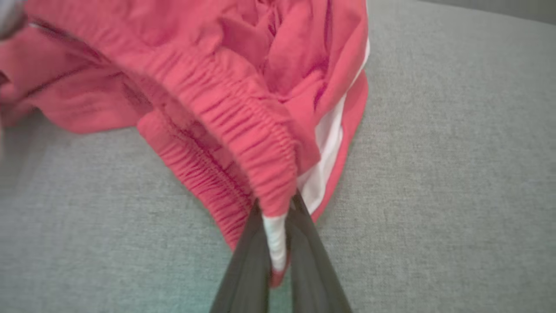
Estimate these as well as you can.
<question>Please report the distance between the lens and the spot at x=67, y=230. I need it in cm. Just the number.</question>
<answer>12.2</answer>
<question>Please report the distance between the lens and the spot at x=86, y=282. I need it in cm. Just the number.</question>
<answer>11.2</answer>
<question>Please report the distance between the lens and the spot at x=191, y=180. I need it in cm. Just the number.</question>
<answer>12.5</answer>
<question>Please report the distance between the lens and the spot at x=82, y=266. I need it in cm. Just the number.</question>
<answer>11.5</answer>
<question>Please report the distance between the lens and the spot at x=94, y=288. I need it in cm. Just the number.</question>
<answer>11.0</answer>
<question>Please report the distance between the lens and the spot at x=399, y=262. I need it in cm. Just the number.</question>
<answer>11.3</answer>
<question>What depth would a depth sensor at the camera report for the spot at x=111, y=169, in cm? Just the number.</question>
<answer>13.4</answer>
